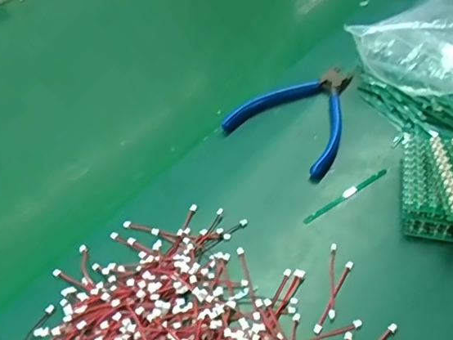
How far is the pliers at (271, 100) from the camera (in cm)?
45.1
